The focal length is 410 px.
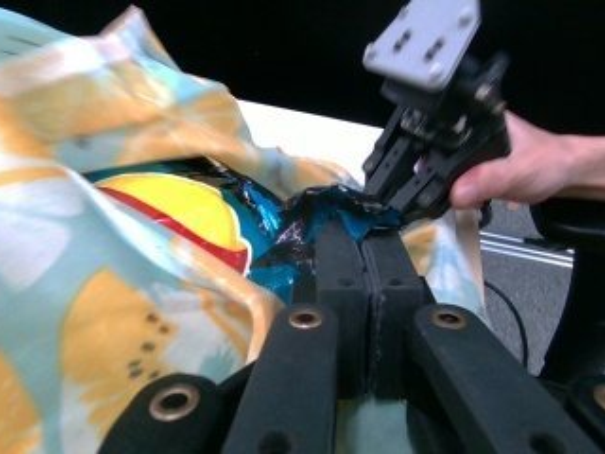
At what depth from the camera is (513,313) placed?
1.142m

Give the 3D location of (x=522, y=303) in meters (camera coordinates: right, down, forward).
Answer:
(0.637, 0.222, 1.164)

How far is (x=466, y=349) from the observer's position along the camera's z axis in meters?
0.064

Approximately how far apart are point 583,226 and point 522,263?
1.070 meters

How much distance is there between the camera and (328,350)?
0.210ft

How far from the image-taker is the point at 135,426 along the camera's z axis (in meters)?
0.054

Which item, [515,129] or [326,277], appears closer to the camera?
[326,277]

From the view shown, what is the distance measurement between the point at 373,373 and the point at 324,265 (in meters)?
0.025

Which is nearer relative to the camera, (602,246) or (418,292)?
(418,292)

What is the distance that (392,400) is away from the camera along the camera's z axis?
85 mm

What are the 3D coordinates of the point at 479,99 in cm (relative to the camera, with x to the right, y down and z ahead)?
(9.5, -6.9, 21.8)

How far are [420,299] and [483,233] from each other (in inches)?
55.14

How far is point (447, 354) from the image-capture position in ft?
0.206

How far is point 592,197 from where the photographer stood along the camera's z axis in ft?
0.988

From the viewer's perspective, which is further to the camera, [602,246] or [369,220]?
[602,246]

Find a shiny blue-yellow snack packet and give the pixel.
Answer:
(197,222)

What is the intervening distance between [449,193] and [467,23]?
3.54 inches

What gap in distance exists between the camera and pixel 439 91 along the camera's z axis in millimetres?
210
